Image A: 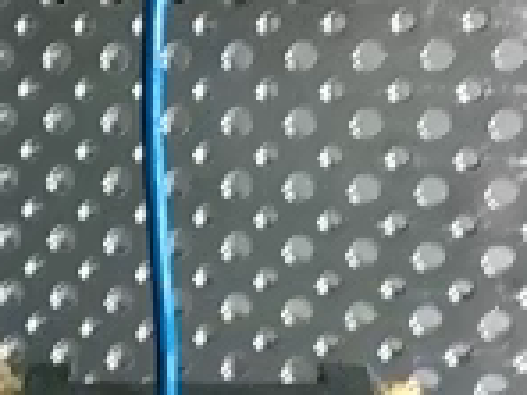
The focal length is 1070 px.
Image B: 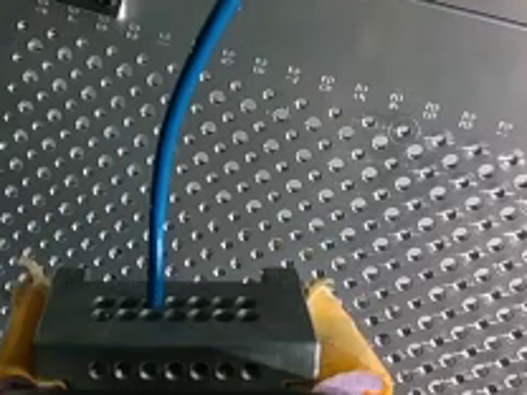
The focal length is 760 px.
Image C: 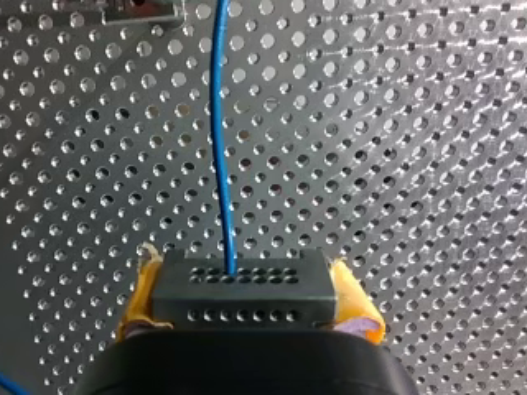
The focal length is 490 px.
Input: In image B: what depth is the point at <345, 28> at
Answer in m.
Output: The photo places the point at <345, 28> at a depth of 0.442 m.
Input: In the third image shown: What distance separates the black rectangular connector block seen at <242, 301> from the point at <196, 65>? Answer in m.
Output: As the crow flies, the black rectangular connector block seen at <242, 301> to the point at <196, 65> is 0.243 m.
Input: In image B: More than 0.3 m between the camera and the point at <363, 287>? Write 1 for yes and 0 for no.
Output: 1
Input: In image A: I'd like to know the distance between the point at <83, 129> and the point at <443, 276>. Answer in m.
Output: The straight-line distance between the point at <83, 129> and the point at <443, 276> is 0.123 m.
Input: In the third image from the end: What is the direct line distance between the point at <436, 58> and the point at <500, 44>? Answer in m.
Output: The 3D distance between the point at <436, 58> and the point at <500, 44> comes to 0.018 m.
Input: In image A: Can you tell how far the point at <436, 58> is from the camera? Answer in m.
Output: Looking through the camera, the point at <436, 58> is about 0.322 m away.
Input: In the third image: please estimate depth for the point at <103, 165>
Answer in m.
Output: The range from the camera to the point at <103, 165> is 0.341 m.
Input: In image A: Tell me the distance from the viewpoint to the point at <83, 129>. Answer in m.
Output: The range from the camera to the point at <83, 129> is 0.348 m.
